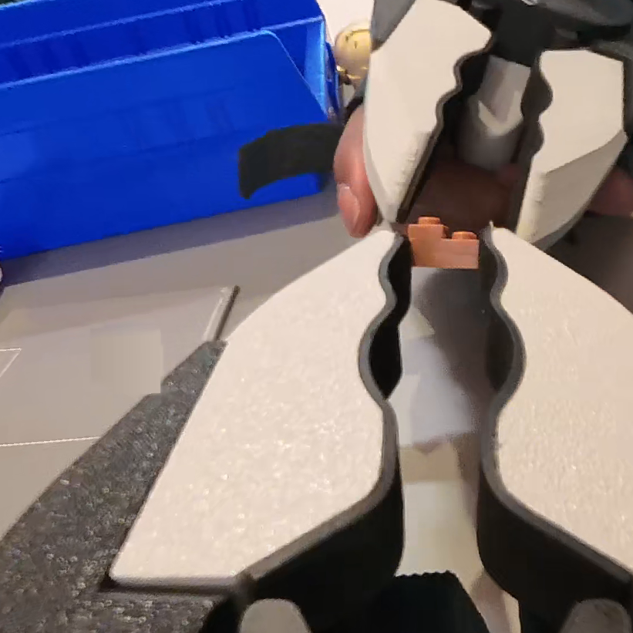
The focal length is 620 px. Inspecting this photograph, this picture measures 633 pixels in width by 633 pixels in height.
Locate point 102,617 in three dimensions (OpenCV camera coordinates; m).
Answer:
(-0.019, 0.028, 0.066)

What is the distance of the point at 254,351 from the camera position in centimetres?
9.6

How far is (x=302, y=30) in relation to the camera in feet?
1.629

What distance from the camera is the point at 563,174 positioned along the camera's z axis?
0.144 meters

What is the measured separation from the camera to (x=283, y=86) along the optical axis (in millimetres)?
336

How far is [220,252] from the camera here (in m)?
0.369

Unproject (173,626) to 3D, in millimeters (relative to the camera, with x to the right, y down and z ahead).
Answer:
(-12, 29, 64)

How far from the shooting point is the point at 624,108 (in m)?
0.163

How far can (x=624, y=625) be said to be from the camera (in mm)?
54

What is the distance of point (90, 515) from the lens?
0.076m

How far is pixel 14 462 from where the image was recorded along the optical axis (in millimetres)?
282
